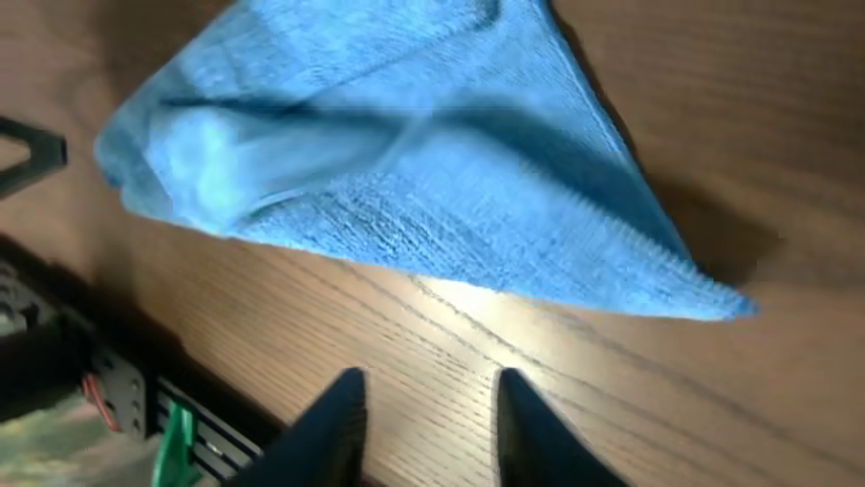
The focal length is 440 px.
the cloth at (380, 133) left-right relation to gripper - left
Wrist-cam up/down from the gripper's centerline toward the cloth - up
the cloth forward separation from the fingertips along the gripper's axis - 5.2 inches
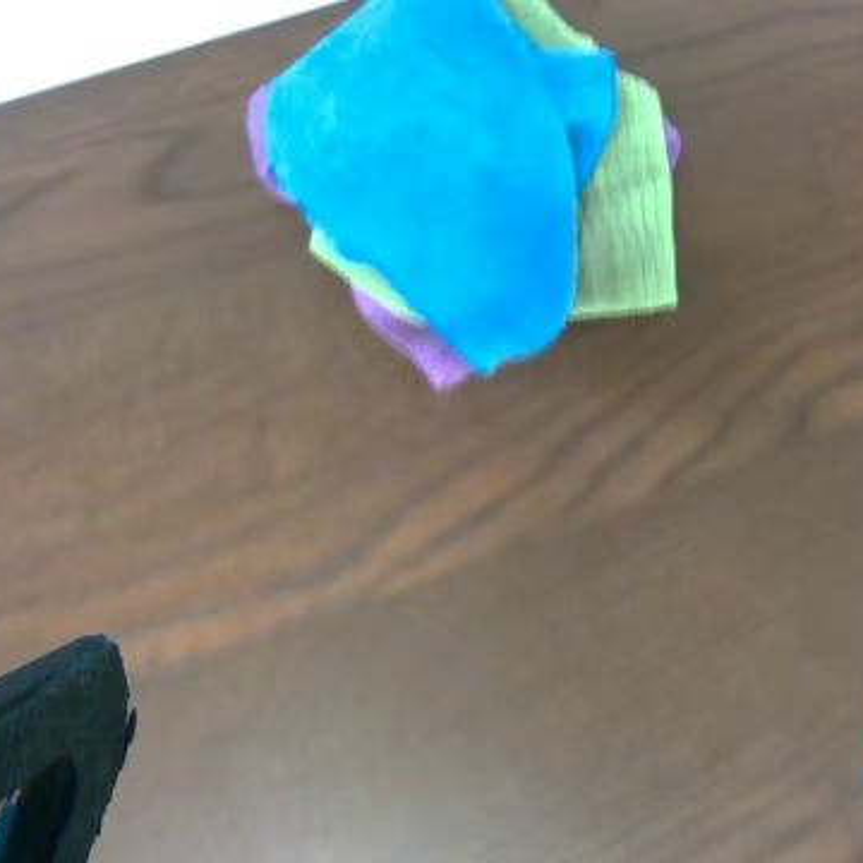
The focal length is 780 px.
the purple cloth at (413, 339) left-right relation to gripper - left
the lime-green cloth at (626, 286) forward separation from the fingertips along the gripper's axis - 12.0 inches
